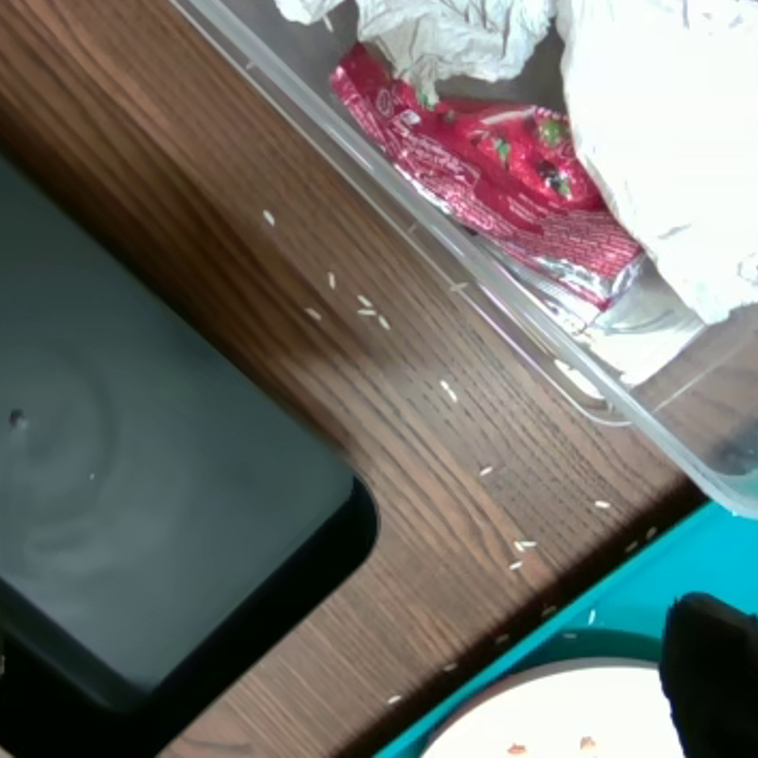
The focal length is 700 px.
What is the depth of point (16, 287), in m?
0.280
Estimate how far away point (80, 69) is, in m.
0.263
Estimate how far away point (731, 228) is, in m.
0.225
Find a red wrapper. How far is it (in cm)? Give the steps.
Position in the image: (482, 155)
Endpoints: (346, 58), (642, 256)
Apparent size = sqrt((642 - 346)^2 + (256 - 58)^2) = 356 px
True size: about 12.0 cm
Distance = focal length * true size / apparent size = 700 * 12.0 / 356 = 23.6 cm
